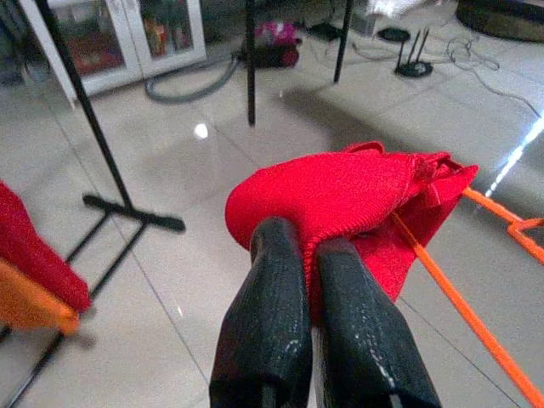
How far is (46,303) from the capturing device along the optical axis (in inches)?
25.02

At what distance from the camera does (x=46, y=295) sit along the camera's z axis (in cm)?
64.4

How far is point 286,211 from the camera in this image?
99 mm

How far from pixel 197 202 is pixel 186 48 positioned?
0.782 m

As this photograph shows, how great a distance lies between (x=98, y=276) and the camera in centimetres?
89.7

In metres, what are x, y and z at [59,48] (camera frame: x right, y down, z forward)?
(-0.421, -0.307, 0.673)

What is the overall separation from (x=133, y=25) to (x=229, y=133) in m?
0.548

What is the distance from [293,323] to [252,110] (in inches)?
49.41

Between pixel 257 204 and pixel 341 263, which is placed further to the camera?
pixel 257 204

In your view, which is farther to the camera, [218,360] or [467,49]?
[467,49]

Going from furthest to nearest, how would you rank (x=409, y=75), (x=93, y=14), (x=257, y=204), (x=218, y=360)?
(x=409, y=75) > (x=93, y=14) > (x=257, y=204) > (x=218, y=360)

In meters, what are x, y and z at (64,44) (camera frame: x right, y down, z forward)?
(-0.413, -0.315, 0.673)

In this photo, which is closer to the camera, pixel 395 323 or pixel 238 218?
pixel 395 323

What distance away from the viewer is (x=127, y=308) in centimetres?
85.4

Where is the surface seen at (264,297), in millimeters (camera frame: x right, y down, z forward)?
(-2, 17, 62)

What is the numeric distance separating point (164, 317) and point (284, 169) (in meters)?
0.827

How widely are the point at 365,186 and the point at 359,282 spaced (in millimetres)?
45

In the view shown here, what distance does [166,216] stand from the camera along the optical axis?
0.986 meters

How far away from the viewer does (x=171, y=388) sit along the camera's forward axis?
760mm

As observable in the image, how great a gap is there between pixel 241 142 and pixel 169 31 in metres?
0.586

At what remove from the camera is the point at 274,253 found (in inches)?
2.82

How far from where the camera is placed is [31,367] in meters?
0.758

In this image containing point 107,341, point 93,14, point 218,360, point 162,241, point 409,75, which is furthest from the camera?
point 409,75
